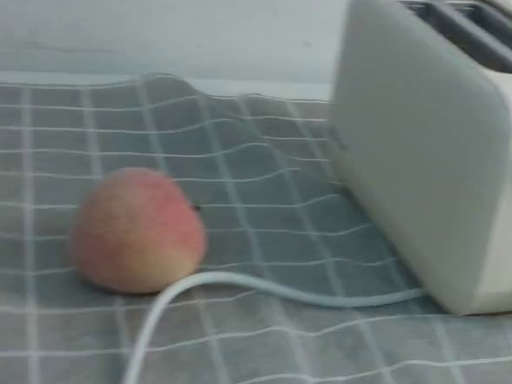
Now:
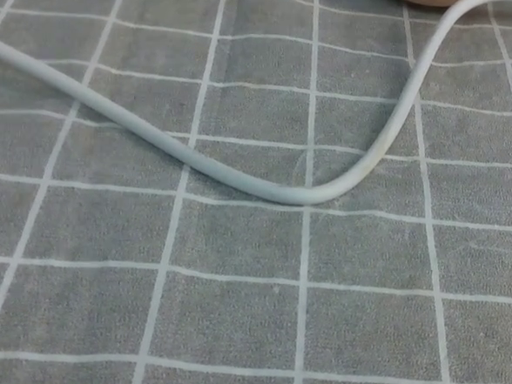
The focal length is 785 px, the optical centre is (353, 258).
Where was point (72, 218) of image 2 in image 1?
out of view
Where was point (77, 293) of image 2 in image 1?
out of view
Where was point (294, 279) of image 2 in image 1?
out of view
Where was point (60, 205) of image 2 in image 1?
out of view
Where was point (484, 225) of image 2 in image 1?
out of view
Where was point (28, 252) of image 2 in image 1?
out of view
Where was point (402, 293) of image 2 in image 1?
out of view
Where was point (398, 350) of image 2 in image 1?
out of view
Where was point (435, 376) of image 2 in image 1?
out of view
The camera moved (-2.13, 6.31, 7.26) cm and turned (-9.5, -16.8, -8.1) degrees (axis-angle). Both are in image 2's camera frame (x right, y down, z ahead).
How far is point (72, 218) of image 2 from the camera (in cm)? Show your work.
Match in image 1: out of view, so can't triangulate
Estimated depth ≈ 25.8 cm
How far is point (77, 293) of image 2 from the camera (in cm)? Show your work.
Match in image 1: out of view, so can't triangulate
Estimated depth ≈ 23.7 cm
